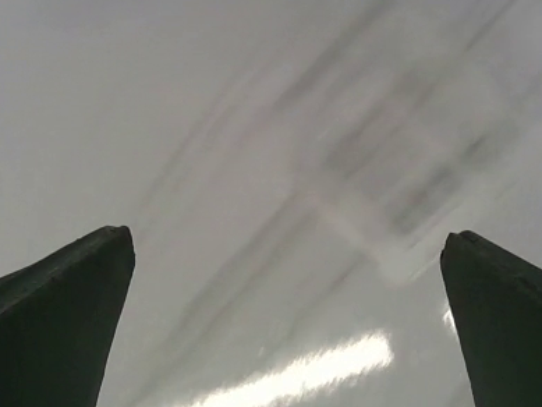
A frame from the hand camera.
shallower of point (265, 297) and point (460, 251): Point (460, 251).
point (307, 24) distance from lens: 23.3 centimetres.
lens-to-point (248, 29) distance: 23.8 centimetres.
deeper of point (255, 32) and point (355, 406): Point (355, 406).
